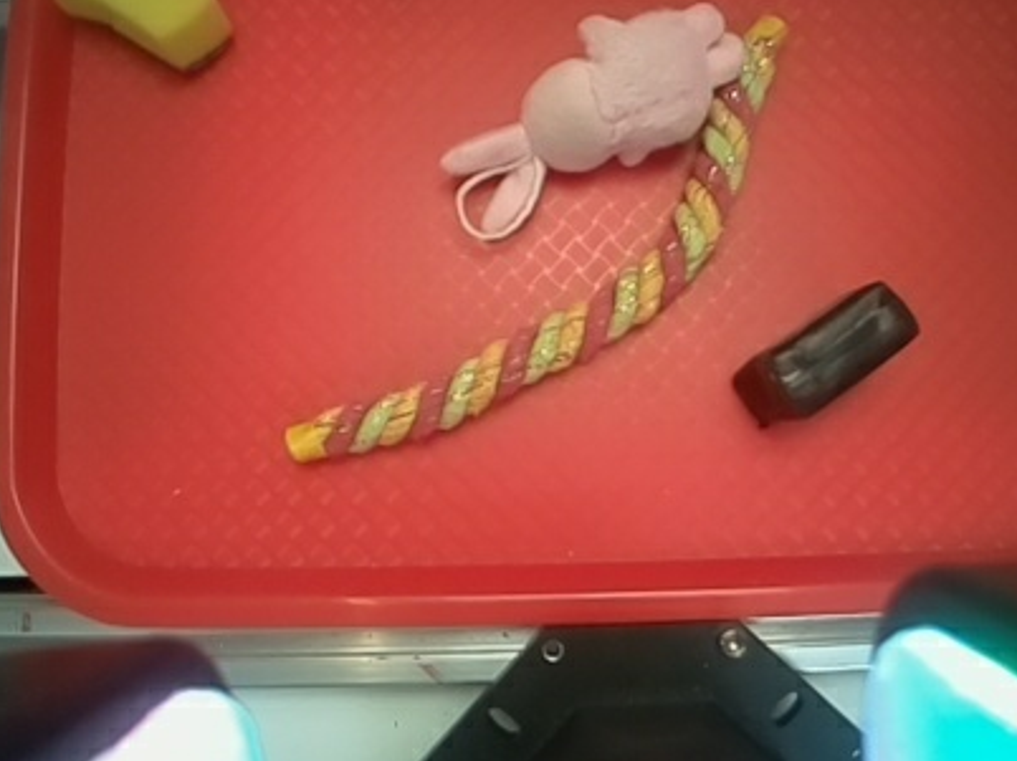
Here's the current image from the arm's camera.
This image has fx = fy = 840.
Input: Longest visible extent of the black box @ x=825, y=352?
Output: 2.4 in.
Input: In the real world, how wide is the black box @ x=825, y=352?
Output: 0.9 in.
Input: Hey, which is nearer the camera, the black box @ x=825, y=352 or the tray @ x=259, y=281?
Output: The black box.
